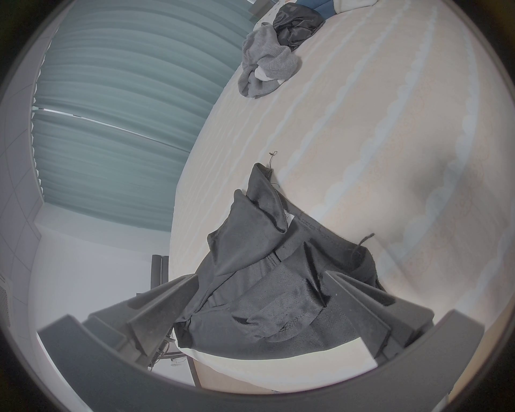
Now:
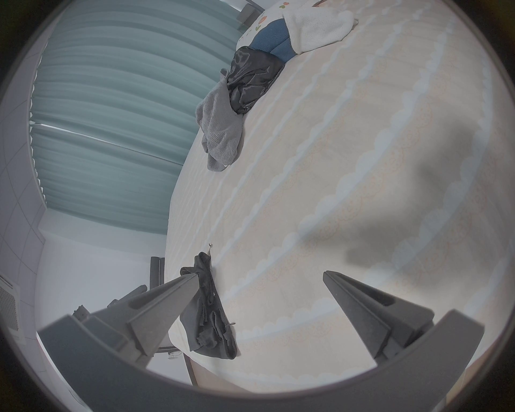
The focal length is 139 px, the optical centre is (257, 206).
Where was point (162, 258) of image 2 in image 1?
[165, 256]
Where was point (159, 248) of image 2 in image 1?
[161, 246]
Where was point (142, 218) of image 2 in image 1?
[144, 213]
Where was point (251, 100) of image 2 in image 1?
[299, 40]
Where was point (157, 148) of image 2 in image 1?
[164, 133]
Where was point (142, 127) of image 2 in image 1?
[150, 111]
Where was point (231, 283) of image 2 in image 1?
[341, 164]
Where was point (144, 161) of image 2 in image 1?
[149, 147]
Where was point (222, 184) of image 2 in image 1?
[279, 96]
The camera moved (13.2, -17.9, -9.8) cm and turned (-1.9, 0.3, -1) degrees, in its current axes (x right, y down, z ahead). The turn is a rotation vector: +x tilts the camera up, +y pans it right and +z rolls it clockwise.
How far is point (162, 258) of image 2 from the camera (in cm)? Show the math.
Match in image 1: (165, 256)
Lens distortion: too large to triangulate
Depth ≈ 213.7 cm
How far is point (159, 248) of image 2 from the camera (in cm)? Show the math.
Match in image 1: (161, 246)
Lens distortion: too large to triangulate
Depth ≈ 219.0 cm
